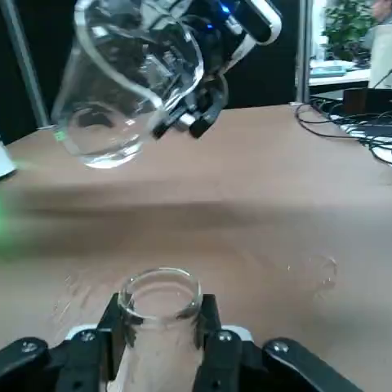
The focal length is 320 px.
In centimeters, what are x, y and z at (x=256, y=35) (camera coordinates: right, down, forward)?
(7.2, -19.2, 38.0)

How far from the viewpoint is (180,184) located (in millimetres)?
695

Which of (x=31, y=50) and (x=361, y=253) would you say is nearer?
(x=361, y=253)

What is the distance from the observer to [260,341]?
0.32 m

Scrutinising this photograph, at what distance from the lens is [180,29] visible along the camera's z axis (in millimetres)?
378

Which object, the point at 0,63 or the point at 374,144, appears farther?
the point at 0,63

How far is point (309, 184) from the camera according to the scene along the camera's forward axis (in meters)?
0.64

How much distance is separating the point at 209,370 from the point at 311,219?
469 millimetres

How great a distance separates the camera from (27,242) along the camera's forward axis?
1.731 feet

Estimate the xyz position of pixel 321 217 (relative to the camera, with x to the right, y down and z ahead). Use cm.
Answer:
(20.4, 3.5, 52.1)

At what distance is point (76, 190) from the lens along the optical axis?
71.8 cm

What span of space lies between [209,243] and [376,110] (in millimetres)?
744

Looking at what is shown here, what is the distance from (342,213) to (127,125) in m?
0.37

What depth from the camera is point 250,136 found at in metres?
0.99

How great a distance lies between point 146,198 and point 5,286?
0.30 m

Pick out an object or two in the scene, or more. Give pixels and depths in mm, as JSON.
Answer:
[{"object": "conical flask", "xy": [158, 354], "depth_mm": 138}]

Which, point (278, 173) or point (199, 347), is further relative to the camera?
point (278, 173)

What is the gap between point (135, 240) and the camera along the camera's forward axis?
50.5cm
